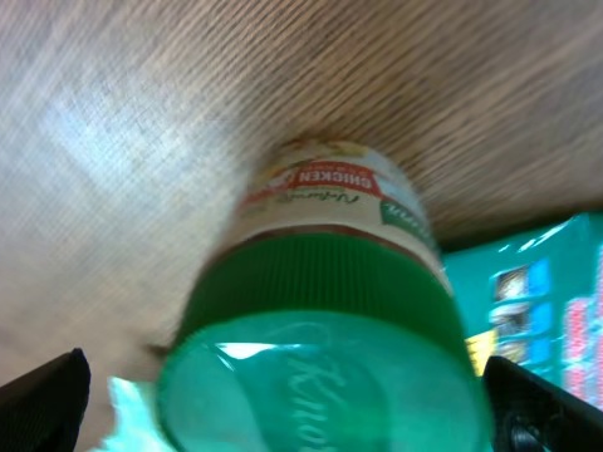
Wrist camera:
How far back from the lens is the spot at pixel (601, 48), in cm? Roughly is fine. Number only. 12
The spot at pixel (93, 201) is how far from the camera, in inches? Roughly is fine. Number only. 6
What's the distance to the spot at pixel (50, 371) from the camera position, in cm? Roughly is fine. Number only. 8
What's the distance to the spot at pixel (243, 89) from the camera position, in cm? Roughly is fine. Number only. 13
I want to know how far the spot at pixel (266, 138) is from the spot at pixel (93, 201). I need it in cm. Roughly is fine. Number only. 8
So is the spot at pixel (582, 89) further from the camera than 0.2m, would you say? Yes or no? no
